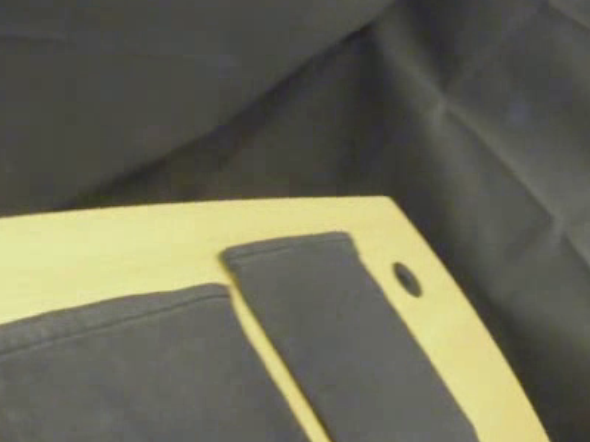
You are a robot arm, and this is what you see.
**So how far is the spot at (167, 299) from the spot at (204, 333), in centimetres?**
~4.5 centimetres

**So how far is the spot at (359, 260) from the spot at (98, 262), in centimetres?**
~38.1 centimetres

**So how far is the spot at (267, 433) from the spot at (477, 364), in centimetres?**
~46.4 centimetres

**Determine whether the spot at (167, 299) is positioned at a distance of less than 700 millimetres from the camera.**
yes

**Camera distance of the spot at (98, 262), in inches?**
~14.3 inches

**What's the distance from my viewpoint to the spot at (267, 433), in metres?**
~0.337 metres

